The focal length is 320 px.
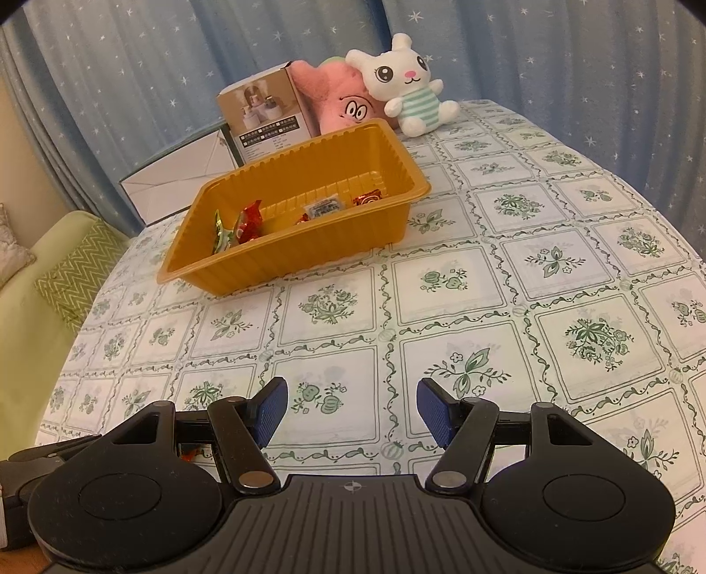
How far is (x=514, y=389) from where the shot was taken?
18.3cm

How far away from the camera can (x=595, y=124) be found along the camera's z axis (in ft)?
1.805

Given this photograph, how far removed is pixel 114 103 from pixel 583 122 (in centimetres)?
146.4

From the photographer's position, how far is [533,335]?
20.3cm

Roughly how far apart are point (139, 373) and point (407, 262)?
29.9 cm

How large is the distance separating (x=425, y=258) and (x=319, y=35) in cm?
66.6

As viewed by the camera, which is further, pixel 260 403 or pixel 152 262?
pixel 152 262

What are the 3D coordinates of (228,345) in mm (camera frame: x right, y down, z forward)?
(-113, 37, 287)

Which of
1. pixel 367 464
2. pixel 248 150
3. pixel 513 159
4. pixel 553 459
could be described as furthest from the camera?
pixel 248 150

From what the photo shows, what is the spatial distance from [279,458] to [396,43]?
610 millimetres

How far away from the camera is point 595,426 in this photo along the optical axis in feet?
0.480

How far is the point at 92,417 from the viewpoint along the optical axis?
27.3 cm

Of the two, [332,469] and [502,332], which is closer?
[332,469]

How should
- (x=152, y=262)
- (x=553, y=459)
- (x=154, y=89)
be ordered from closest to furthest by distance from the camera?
(x=553, y=459)
(x=152, y=262)
(x=154, y=89)

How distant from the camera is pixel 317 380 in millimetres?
233

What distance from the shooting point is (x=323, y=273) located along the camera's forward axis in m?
0.314

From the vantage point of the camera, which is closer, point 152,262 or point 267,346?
point 267,346

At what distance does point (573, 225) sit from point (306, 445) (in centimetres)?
30.0

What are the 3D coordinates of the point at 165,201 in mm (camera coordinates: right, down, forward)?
(-379, -212, 572)

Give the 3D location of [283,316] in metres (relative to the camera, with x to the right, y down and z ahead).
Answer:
(-0.061, 0.009, 0.290)

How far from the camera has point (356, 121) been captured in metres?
0.484

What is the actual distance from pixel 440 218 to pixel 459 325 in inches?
5.50

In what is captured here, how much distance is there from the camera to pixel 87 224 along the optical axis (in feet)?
3.396
